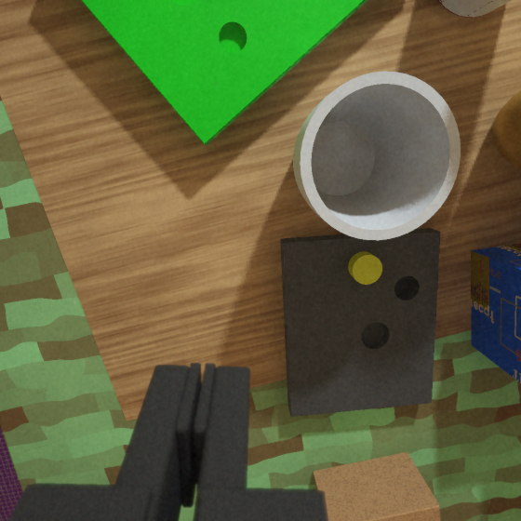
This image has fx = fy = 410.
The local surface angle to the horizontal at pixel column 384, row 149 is 77 degrees.
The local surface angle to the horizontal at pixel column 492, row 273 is 90 degrees.
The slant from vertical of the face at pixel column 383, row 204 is 8 degrees.
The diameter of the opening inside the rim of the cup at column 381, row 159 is 0.06 m.
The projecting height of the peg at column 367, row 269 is 0.01 m.
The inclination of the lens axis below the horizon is 75 degrees.
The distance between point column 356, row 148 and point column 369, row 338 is 0.13 m.
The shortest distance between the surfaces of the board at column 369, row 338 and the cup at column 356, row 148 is 0.02 m.
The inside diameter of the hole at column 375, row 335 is 0.02 m.
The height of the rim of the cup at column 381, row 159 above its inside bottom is 0.07 m.
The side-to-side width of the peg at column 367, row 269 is 0.02 m.
